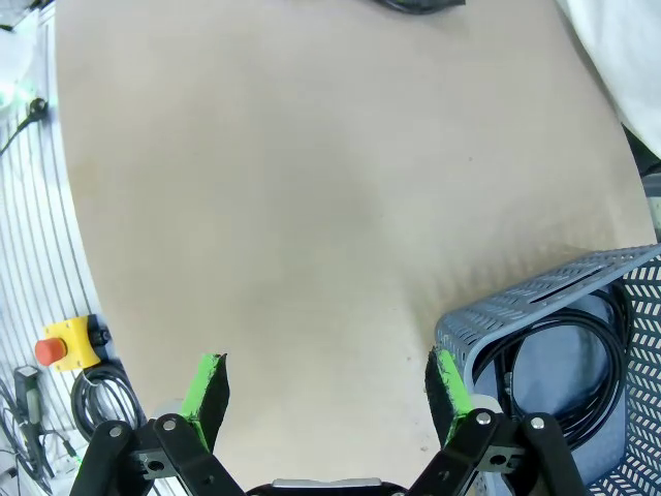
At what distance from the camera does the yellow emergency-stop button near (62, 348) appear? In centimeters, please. 42.5
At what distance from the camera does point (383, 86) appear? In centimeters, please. 31.9
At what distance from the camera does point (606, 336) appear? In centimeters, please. 27.7
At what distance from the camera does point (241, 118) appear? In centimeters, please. 32.6
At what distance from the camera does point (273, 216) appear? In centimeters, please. 32.6
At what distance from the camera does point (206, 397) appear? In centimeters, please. 11.7
